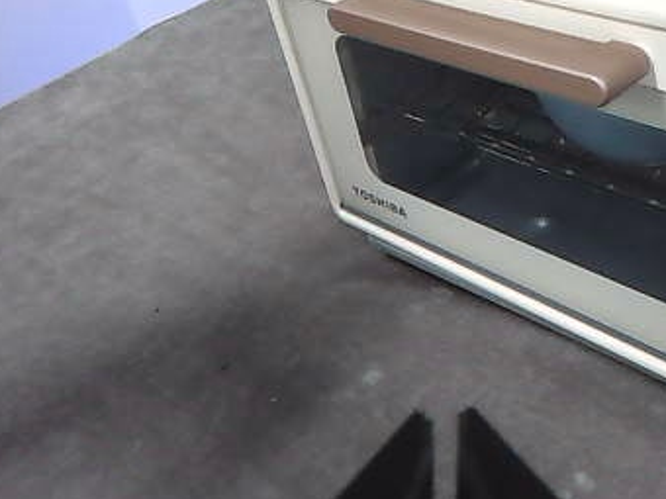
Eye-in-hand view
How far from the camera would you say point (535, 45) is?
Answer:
I'd estimate 30.5 cm.
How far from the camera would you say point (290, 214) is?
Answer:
I'd estimate 58.0 cm.
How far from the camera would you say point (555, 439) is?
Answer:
I'd estimate 39.8 cm.
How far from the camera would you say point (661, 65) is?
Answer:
I'd estimate 28.0 cm.
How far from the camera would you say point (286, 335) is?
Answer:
I'd estimate 49.4 cm.
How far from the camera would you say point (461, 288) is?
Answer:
I'd estimate 48.7 cm.
